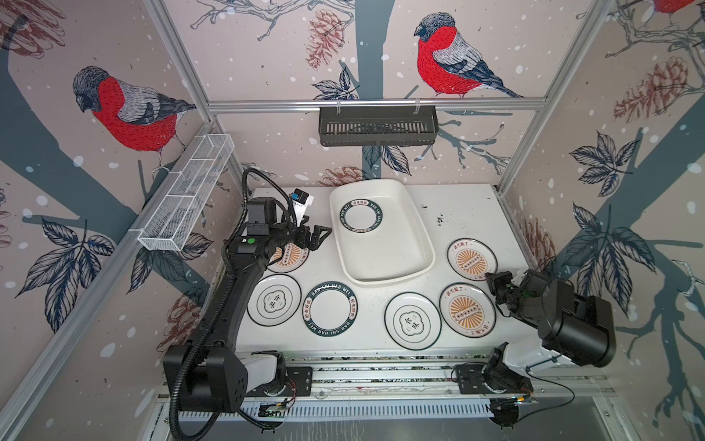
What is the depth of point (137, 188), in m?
0.697
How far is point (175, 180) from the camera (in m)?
0.763
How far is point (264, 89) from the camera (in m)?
0.920
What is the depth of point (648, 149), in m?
0.601
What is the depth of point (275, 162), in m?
1.163
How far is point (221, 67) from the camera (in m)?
0.856
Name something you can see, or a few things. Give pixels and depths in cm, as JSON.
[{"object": "green ring plate", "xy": [330, 309], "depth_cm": 88.2}, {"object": "white wire mesh shelf", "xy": [169, 229], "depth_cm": 70.9}, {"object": "horizontal aluminium frame bar", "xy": [210, 103], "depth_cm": 94.2}]
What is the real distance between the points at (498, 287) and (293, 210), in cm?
68.0
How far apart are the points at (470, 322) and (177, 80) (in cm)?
120.5
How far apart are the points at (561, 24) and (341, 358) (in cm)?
117.3
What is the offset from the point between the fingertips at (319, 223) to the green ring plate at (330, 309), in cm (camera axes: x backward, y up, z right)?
-9.0, -28.5, 2.1
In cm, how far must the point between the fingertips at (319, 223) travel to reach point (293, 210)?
14.4
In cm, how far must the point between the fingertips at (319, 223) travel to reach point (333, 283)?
25.7
